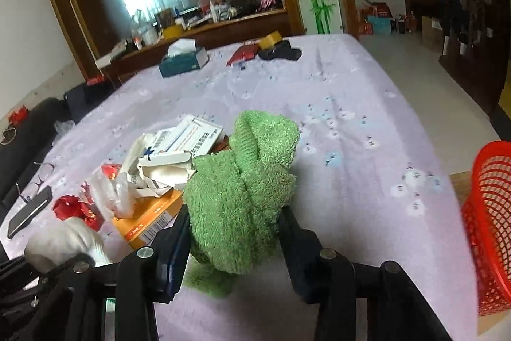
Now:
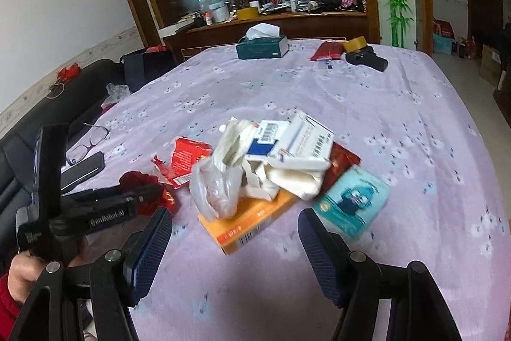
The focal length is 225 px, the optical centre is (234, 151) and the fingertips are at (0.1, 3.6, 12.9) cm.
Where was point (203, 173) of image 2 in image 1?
[98, 181]
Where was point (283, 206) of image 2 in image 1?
[175, 201]
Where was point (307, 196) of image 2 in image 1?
[179, 187]
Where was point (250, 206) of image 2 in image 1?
[149, 206]
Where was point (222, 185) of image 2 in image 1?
[112, 188]
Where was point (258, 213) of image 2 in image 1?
[155, 210]
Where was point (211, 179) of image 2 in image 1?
[104, 185]
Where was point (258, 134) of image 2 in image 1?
[153, 142]
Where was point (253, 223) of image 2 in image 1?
[152, 219]
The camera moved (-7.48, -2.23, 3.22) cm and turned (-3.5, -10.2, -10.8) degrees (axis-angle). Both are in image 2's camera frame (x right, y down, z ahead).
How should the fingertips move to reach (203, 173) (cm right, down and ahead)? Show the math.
Same point in image 1: (98, 181)
Lens distortion: too large to triangulate
Estimated depth ≈ 17.1 cm
Right of the camera = (x − centre x) × depth / focal length = (203 − 234) × 17.1 / 225 = -2.4 cm
Down from the camera = (y − centre y) × depth / focal length = (173 − 151) × 17.1 / 225 = 1.7 cm
Offset = (right, down, depth) − fingertips = (-2.4, 1.7, 17.1) − (0.1, 3.6, 12.9) = (-2.5, -1.9, 4.2) cm
Between the fingers? no
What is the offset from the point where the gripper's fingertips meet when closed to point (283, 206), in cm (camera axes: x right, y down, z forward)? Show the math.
Same point in image 1: (175, 201)
Lens distortion: small
With the camera's turn undone = (175, 201) rotated by (3.5, 10.2, 10.8) degrees = (210, 178)
Shift in x = 210 − 283 = -73 px
Pixels from centre = 210 − 234 = -24 px
Depth = (focal length × move right − pixels from centre × move ahead) / shift = (225 × (-7.48) − (-24) × 3.22) / (-73) = (-1683 − (-77.28)) / (-73) = -1605.72 / (-73) = 22.0 cm
Right of the camera ≈ 4.9 cm
Down from the camera ≈ 5.5 cm
Offset = (right, down, depth) − fingertips = (4.9, 5.5, 22.0) − (0.1, 3.6, 12.9) = (4.8, 1.9, 9.1) cm
Between the fingers? no
